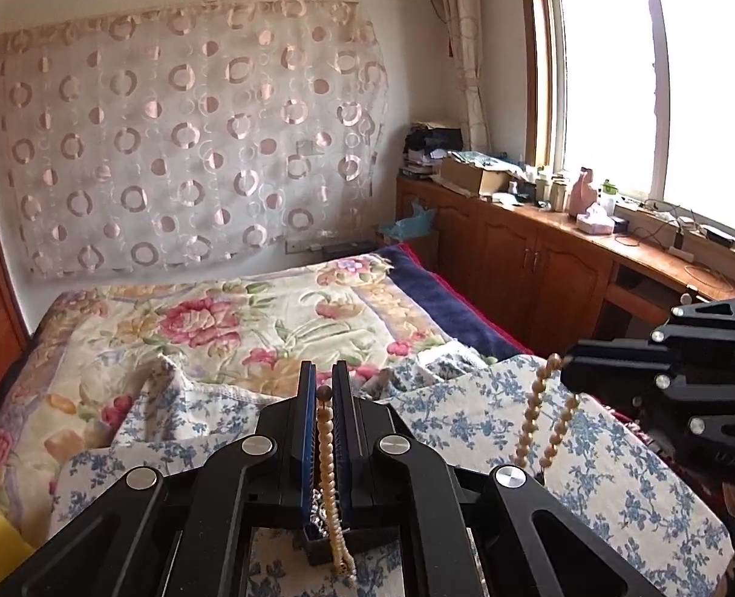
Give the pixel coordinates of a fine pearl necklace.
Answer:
(329, 485)

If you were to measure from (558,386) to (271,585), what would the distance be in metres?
0.447

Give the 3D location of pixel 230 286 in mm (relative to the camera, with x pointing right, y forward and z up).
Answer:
(-507, 1315, 42)

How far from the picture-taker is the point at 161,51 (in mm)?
1390

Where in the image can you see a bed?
(646,498)

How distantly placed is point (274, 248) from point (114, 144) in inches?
44.45

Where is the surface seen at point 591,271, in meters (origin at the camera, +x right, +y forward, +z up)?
(0.880, 1.265, 0.093)

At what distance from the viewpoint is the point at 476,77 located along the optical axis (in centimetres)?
188.9

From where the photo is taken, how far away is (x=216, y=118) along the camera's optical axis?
1699 mm

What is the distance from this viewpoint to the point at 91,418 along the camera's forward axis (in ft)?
2.172

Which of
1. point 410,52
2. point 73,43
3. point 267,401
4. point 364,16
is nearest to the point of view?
point 267,401

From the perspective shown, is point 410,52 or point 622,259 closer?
point 622,259

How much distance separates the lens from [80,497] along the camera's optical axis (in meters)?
0.267

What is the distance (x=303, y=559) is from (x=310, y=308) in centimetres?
101.0

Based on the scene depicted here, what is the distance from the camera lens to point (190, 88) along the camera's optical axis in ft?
5.124

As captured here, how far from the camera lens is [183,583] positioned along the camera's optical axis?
3.9 centimetres

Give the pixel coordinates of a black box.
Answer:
(325, 544)

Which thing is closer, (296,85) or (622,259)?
(622,259)

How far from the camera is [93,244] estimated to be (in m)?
1.641

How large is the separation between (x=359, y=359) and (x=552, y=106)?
180.0 cm
